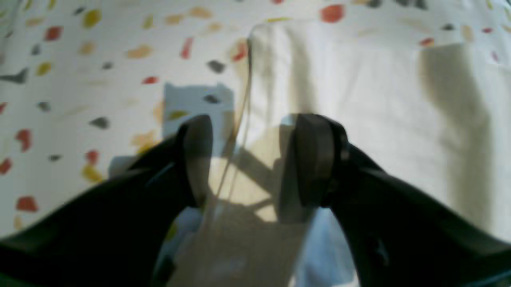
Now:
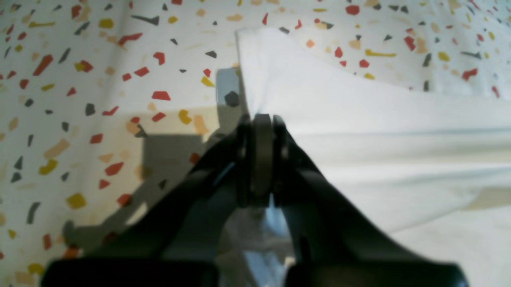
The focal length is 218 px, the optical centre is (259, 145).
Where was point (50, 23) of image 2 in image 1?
out of view
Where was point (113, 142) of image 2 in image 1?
out of view
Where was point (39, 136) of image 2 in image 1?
out of view
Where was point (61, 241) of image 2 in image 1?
out of view
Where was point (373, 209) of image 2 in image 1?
out of view
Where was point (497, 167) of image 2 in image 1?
out of view
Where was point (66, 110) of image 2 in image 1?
out of view
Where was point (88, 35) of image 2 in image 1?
out of view
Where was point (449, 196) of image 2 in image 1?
out of view
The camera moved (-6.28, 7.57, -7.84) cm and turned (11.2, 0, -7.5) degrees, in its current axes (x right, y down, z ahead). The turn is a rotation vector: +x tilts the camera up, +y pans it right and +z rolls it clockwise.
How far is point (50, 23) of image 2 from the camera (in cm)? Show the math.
Same point in image 1: out of view, so can't triangulate
Depth ~ 18.9 cm
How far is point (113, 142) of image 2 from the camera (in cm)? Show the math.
Same point in image 1: out of view, so can't triangulate
Depth ~ 16.0 cm
